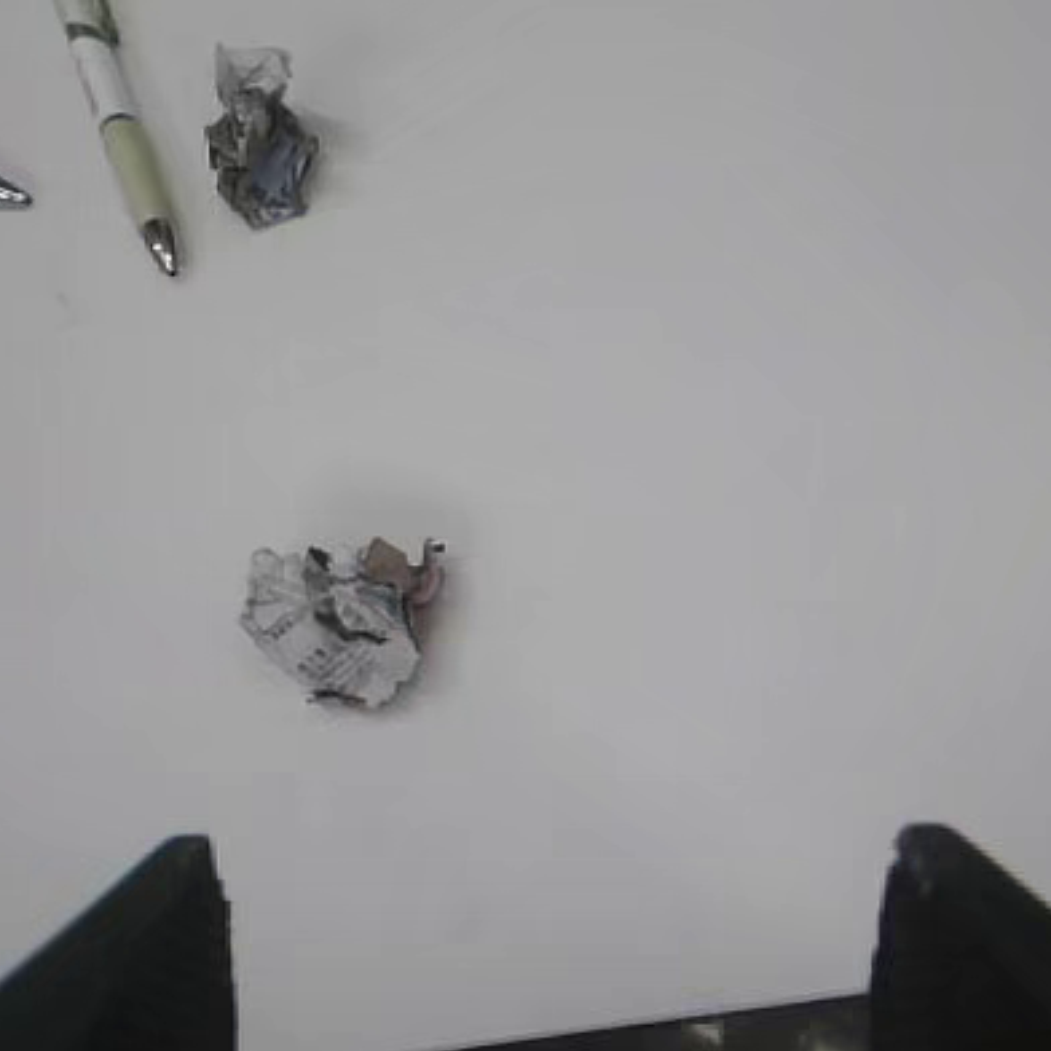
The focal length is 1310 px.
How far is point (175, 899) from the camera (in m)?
0.103
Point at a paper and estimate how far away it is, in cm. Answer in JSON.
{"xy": [333, 615], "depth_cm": 31.2}
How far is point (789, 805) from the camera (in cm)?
30.9
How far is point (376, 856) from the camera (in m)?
0.321
